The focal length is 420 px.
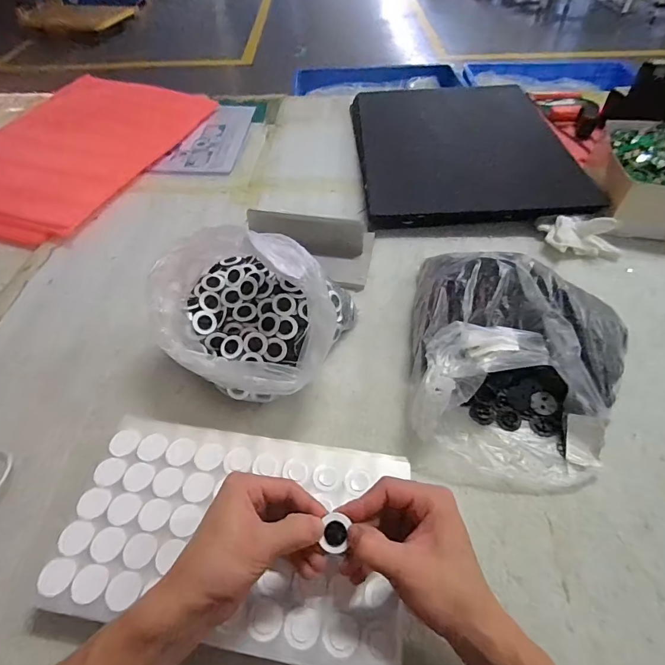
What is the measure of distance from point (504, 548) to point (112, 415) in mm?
424

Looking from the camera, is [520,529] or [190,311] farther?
[190,311]

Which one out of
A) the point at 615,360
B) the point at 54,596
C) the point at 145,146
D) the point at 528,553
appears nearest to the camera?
the point at 54,596

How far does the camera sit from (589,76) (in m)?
1.368

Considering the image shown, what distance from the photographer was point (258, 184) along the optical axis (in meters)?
0.773

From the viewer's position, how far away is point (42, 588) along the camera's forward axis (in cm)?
32.9

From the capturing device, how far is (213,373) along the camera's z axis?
444 millimetres

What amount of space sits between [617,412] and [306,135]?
76.4 cm

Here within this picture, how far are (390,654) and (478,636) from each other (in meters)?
0.079

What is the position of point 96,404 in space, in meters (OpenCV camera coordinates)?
(-0.269, 0.082, 0.475)

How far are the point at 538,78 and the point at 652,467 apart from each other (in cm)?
133.2

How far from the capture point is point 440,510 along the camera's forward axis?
0.301 m

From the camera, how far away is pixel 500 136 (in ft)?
2.462

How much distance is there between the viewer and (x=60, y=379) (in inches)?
19.59

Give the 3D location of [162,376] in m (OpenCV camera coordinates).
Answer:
(-0.201, 0.052, 0.495)

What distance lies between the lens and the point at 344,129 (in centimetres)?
88.5

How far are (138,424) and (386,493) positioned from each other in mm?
261

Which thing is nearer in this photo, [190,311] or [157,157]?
[190,311]

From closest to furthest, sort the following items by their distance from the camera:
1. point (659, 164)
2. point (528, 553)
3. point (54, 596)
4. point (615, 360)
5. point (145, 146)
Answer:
point (54, 596) → point (528, 553) → point (615, 360) → point (659, 164) → point (145, 146)

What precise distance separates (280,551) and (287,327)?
0.772 feet

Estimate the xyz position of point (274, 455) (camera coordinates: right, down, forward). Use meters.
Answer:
(-0.056, 0.119, 0.409)

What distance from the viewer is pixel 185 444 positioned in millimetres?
410

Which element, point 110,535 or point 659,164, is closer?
point 110,535
